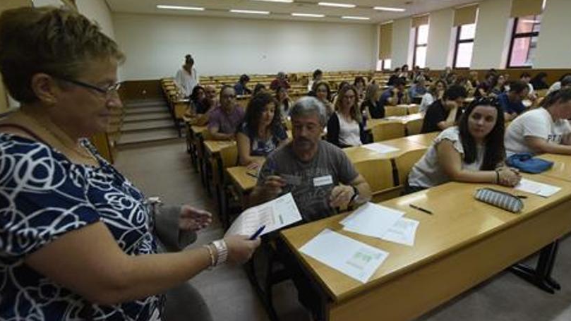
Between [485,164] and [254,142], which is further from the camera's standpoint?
[254,142]

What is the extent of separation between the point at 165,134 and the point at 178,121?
440mm

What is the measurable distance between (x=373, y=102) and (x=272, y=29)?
10.4 meters

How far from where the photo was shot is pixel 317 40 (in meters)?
14.5

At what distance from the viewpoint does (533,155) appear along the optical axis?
8.15 feet

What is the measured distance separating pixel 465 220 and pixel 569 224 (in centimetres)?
119

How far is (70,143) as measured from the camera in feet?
2.41

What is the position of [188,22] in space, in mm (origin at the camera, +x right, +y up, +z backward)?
(-4063, 5788, -12090)

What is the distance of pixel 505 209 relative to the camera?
156cm

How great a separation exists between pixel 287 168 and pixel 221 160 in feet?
4.47

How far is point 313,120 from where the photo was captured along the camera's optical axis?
161 cm

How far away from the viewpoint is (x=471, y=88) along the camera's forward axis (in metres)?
7.85

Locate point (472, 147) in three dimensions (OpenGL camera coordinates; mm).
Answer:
(1313, 89, -2023)

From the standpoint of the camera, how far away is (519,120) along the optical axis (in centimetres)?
267

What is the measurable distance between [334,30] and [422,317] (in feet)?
49.6

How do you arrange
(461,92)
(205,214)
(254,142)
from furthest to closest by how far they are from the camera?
(461,92) > (254,142) > (205,214)

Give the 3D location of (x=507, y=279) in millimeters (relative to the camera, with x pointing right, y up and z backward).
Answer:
(1640, -879, -2135)

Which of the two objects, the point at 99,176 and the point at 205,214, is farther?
the point at 205,214

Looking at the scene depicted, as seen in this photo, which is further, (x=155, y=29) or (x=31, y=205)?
(x=155, y=29)

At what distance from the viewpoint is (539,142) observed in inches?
100

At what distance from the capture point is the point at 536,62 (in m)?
8.90

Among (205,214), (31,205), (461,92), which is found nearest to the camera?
(31,205)

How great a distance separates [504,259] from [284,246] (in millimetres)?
1251
